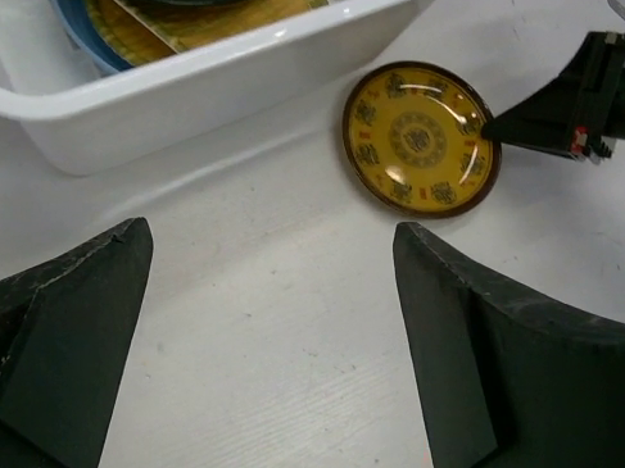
Input: Distance, please: fingertips to the light blue plate located at (77, 17). Report lengths in millimetres. Answer in JSON.
Output: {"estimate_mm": 282}
Input: Distance, please: fingertips to the yellow woven-look plate located at (208, 23). Report lengths in millimetres. Answer in JSON.
Output: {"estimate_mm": 244}
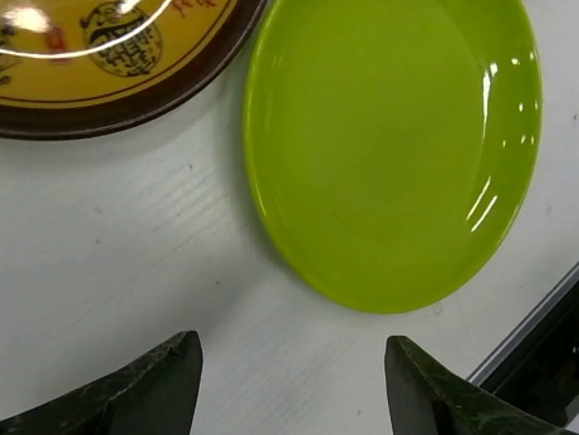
Input: Distance, please: fingertips to the lime green plate located at (393, 135). Report lengths in millimetres. Answer in JSON.
Output: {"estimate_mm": 110}
Input: Distance, please: fingertips to the gold-patterned plate located at (65, 60). Report lengths in millimetres. Answer in JSON.
Output: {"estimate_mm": 105}
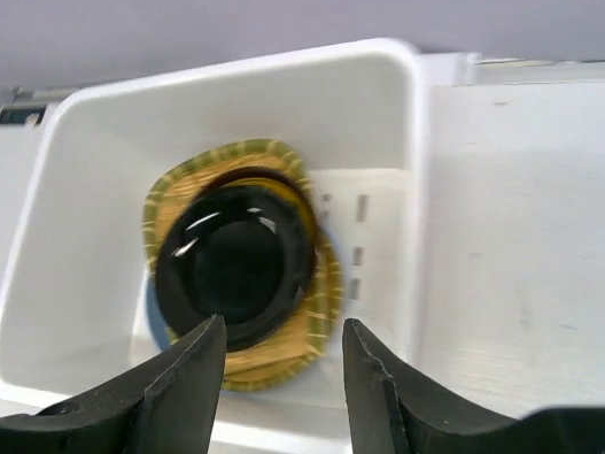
Input: Distance, please: fingertips to the glossy top black plate located at (237, 266). Report lengths in millimetres. Answer in JSON.
Output: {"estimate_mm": 245}
Input: Distance, please: fingertips to the white plastic bin located at (417, 168). Report lengths in millimetres. Answer in JSON.
Output: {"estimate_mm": 168}
